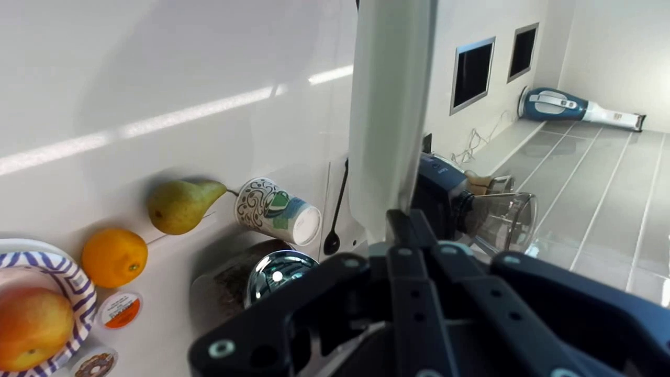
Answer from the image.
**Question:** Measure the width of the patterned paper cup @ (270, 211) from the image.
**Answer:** 6.8 cm

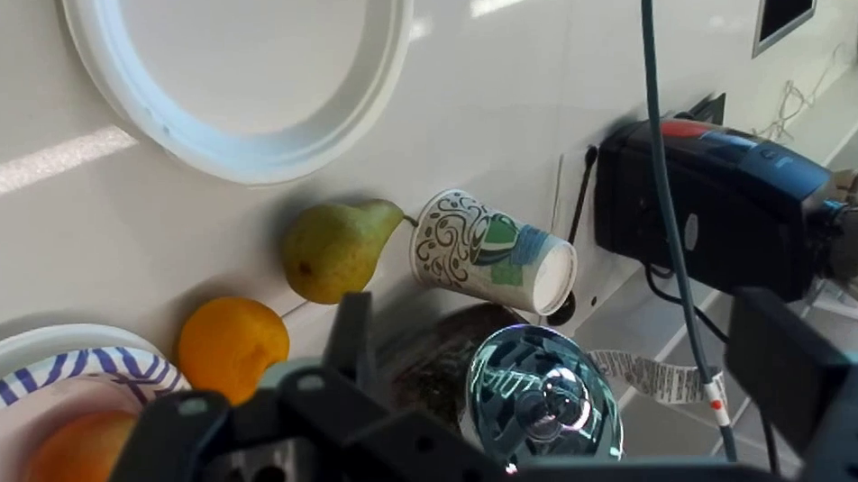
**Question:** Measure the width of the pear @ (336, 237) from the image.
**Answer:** 6.2 cm

